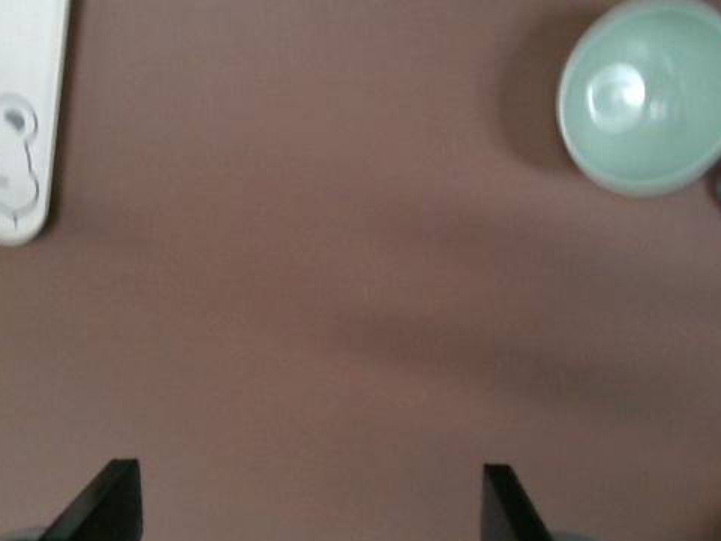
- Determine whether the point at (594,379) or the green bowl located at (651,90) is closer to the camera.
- the green bowl located at (651,90)
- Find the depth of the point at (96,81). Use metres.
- 0.427m
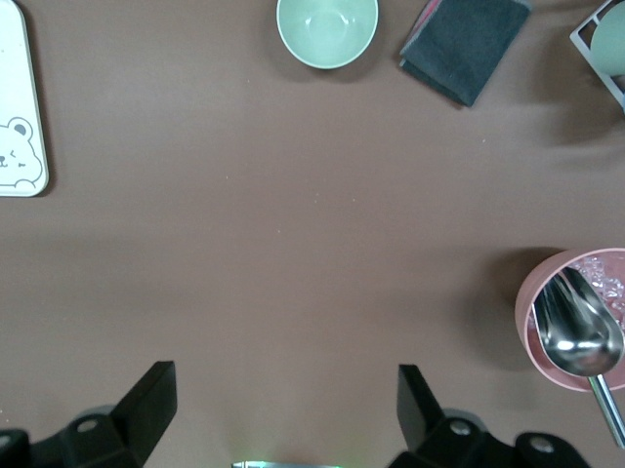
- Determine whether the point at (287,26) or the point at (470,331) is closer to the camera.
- the point at (287,26)
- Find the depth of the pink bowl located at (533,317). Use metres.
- 0.503m
